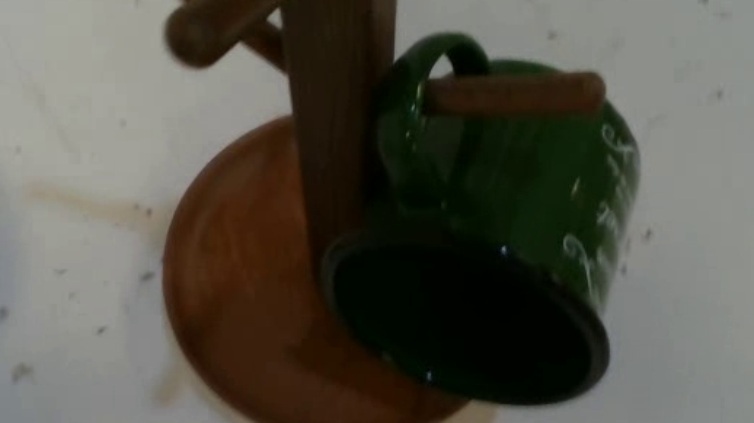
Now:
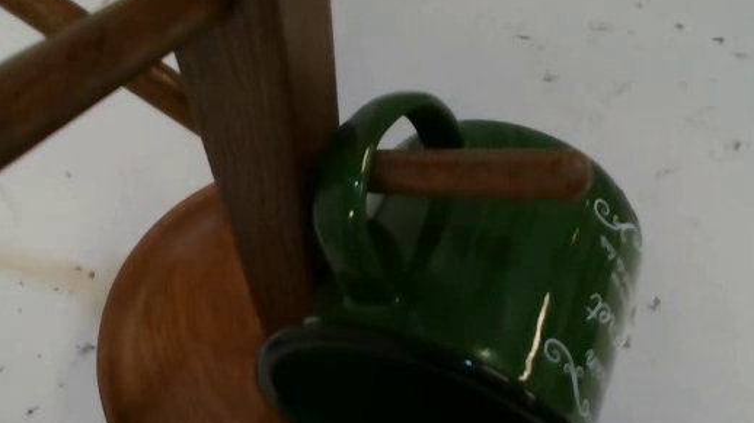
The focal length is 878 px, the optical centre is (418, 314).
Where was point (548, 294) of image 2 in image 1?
[565, 197]
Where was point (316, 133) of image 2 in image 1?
[380, 65]
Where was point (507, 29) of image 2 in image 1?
out of view
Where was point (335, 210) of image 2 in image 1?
[395, 129]
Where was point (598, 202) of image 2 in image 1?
[605, 128]
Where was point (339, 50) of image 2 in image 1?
hidden
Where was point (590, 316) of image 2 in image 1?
[599, 220]
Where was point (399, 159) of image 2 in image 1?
[448, 85]
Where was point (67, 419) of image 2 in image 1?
[134, 336]
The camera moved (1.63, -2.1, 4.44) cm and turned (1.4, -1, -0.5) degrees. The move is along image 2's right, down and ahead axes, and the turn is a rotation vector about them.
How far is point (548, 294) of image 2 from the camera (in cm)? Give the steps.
Match in image 1: (565, 197)
Lens distortion: small
Corrected for the turn = (565, 197) rotated by (-1.4, 1, 0.5) degrees = (581, 220)
Disparity in y = 220 - 294 = -74 px
Pixels from centre = 220 - 314 = -94 px
Depth = (focal length * move down - pixels from centre * move ahead) / disparity = (878 * (-2.1) - (-94) * 4.44) / (-74) = (-1843.8 - (-417.36)) / (-74) = -1426.44 / (-74) = 19.3 cm
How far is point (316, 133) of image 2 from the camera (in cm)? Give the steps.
Match in image 1: (380, 65)
Lens distortion: small
Corrected for the turn = (380, 65) rotated by (-1.4, 1, 0.5) degrees = (398, 88)
Disparity in x = 398 - 316 = 82 px
Pixels from centre = 398 - 418 = -20 px
Depth = (focal length * move right - pixels from centre * move ahead) / disparity = (878 * 1.63 - (-20) * 4.44) / 82 = (1431.14 - (-88.8)) / 82 = 1519.94 / 82 = 18.5 cm
